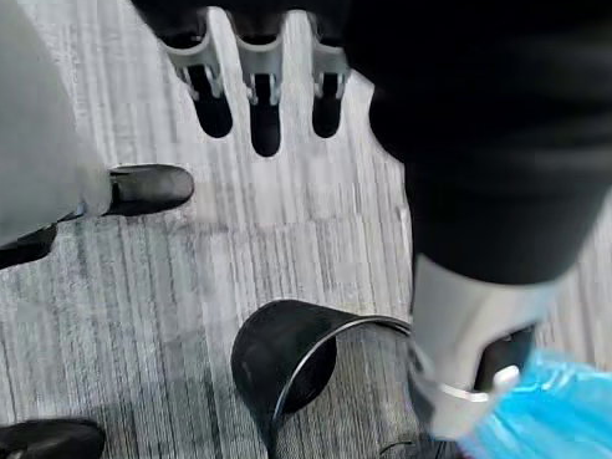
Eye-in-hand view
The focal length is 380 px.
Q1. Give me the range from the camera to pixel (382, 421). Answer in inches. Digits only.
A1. 26.7

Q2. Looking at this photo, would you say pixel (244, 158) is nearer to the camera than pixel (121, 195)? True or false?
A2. False.

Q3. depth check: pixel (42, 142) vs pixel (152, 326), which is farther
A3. pixel (152, 326)

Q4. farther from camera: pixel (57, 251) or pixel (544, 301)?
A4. pixel (57, 251)

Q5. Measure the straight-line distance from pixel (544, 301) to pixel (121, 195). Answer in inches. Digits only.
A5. 18.9

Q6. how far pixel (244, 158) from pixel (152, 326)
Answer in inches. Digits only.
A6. 10.9

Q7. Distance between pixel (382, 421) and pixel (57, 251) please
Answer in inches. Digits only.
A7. 22.8

